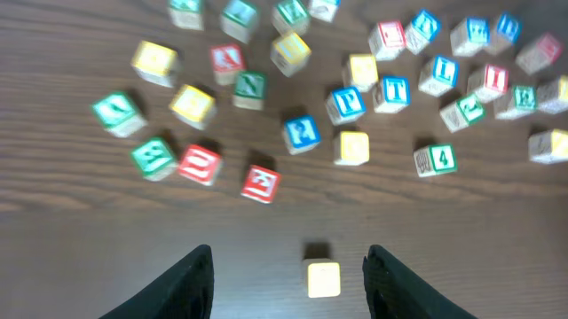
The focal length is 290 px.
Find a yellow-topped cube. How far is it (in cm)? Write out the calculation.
Location: (351, 141)
Opposite edges: (352, 165), (353, 131)
Size in pixels = √((353 - 352)² + (165 - 131)²) = 34 px
Physical size ≈ 3.6 cm
Distance = focal length · physical size / size in pixels = 290 · 3.6 / 34 = 30.7 cm
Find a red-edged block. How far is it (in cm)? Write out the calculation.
Location: (263, 178)
Opposite edges: (245, 179), (276, 189)
Size in pixels = √((276 - 245)² + (189 - 179)²) = 33 px
Physical size ≈ 3.1 cm
Distance = focal length · physical size / size in pixels = 290 · 3.1 / 33 = 27.2 cm
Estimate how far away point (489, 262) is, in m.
0.331
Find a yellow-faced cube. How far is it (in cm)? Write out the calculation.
Location: (192, 105)
Opposite edges: (175, 96), (211, 117)
Size in pixels = √((211 - 175)² + (117 - 96)²) = 42 px
Physical size ≈ 4.1 cm
Distance = focal length · physical size / size in pixels = 290 · 4.1 / 42 = 28.3 cm
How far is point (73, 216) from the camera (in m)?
0.278
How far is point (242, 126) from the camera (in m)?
0.321
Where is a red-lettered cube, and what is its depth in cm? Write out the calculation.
Location: (227, 61)
Opposite edges: (224, 45), (232, 83)
Size in pixels = √((232 - 224)² + (83 - 45)²) = 39 px
Physical size ≈ 4.0 cm
Distance = focal length · physical size / size in pixels = 290 · 4.0 / 39 = 29.7 cm
